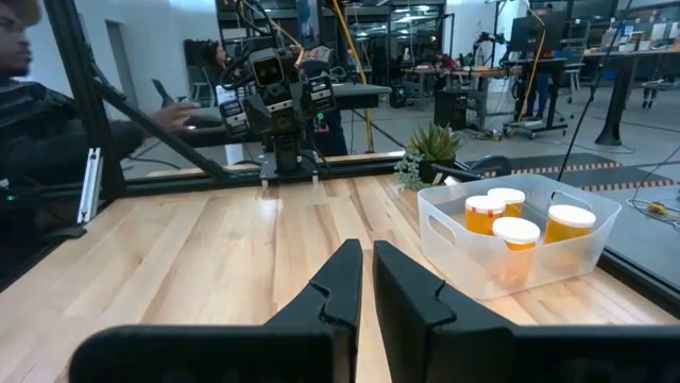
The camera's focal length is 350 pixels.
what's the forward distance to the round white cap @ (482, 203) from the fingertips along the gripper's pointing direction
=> Looks like 11.7 inches.
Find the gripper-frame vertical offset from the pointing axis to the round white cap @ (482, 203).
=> It's 4.2 inches down in the gripper's frame.
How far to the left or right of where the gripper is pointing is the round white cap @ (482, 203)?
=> Approximately 6.5 inches right.
